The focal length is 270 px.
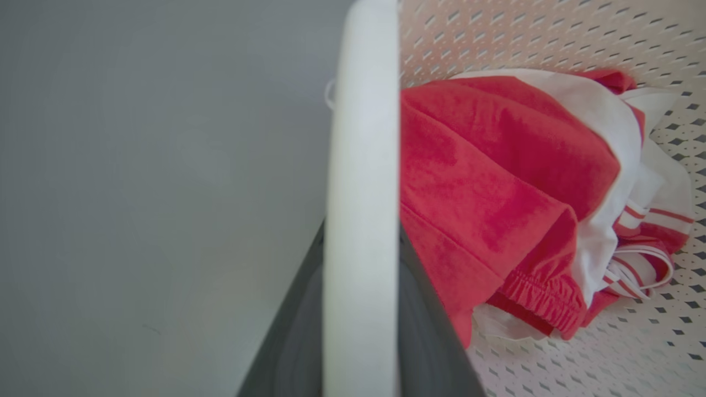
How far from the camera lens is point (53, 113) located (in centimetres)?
18.9

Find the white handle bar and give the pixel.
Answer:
(362, 165)
